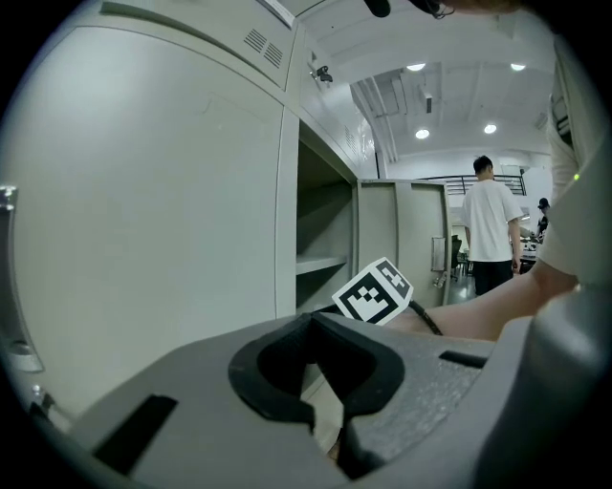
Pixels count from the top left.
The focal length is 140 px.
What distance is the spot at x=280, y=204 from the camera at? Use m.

0.144

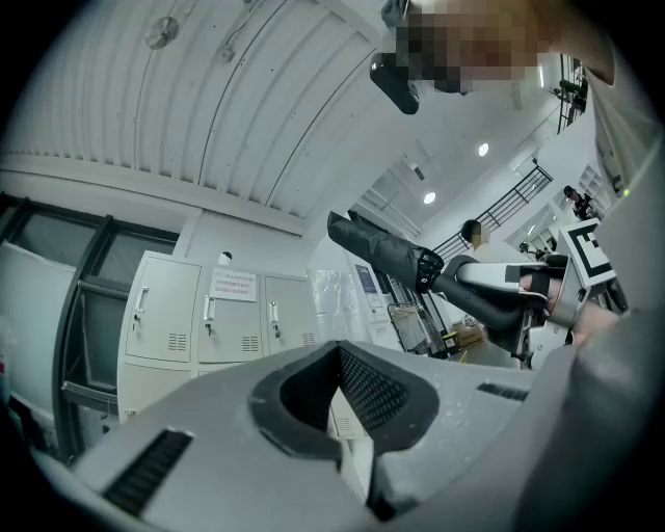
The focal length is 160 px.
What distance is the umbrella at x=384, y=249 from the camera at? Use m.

0.223

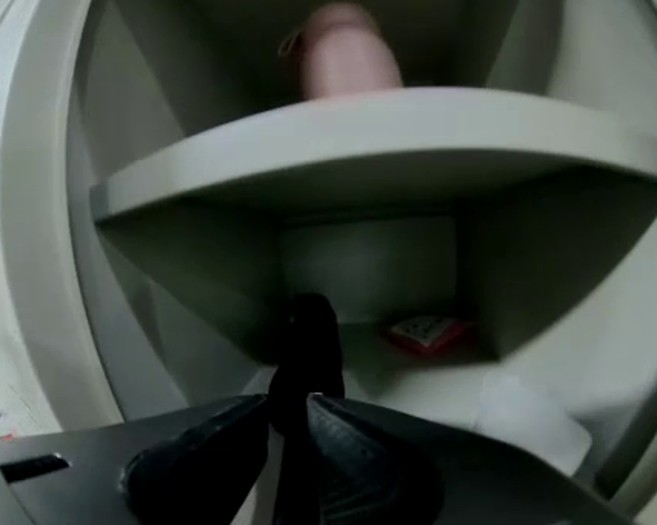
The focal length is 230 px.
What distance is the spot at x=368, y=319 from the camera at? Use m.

0.450

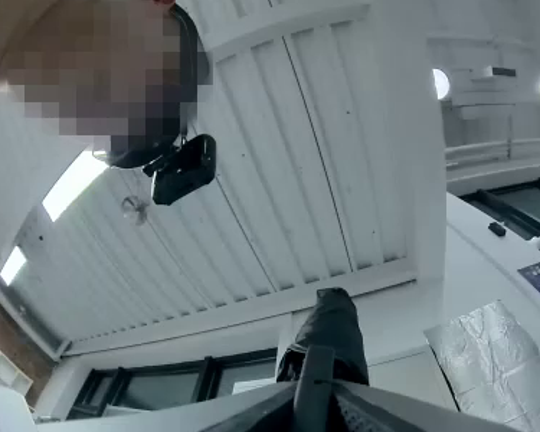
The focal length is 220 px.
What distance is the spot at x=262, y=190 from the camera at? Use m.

1.600

